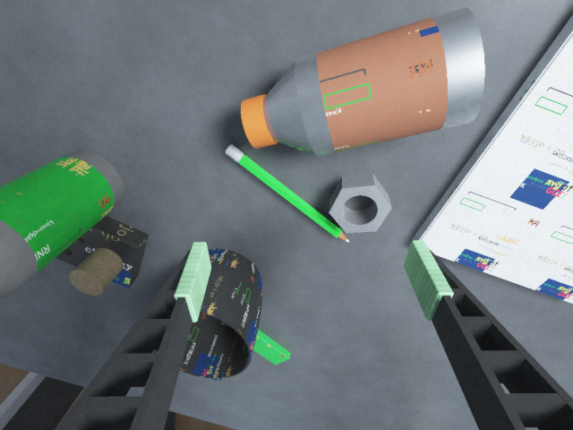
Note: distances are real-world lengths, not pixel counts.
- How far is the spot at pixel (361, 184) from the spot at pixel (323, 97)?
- 3.1 inches
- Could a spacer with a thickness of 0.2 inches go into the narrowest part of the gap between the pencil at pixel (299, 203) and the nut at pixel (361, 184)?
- yes
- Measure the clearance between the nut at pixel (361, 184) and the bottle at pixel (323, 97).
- 1.3 inches
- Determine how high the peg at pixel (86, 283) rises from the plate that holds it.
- 1.2 inches
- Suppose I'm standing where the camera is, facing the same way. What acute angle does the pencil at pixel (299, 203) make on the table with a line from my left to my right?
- 38 degrees
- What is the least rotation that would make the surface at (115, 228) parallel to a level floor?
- 90 degrees
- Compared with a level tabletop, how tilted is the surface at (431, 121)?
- 37 degrees
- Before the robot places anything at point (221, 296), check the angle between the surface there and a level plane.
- 89 degrees
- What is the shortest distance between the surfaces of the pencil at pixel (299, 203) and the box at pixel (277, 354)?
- 6.2 inches
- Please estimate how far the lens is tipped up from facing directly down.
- 33 degrees
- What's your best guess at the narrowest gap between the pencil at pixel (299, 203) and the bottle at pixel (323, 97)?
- 1.1 inches
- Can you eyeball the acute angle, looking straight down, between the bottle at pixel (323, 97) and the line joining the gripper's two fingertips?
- 16 degrees
